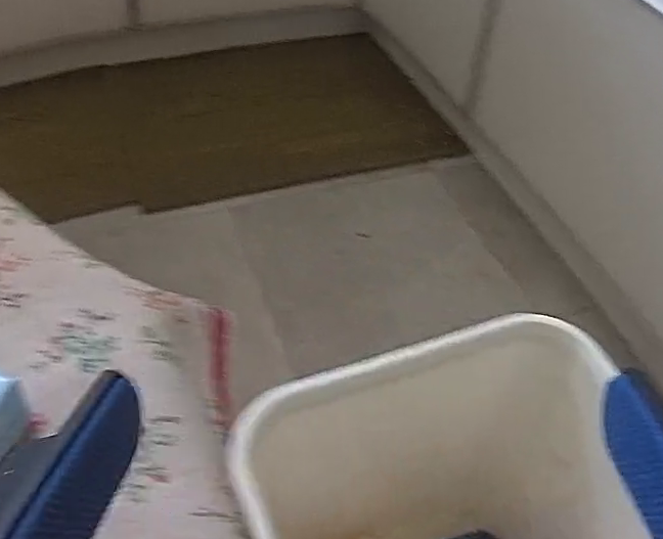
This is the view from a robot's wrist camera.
Operator: Could you check if the spot at x=145, y=69 is closer to the camera than 200 cm? (Y/N)
Robot: Y
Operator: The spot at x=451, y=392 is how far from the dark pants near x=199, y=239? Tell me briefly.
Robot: I can't spot any dark pants.
Operator: Checking: how far is the spot at x=601, y=147 from my camera right now? Answer in a sentence.
Robot: The spot at x=601, y=147 appears at a camera distance of 59.8 cm.
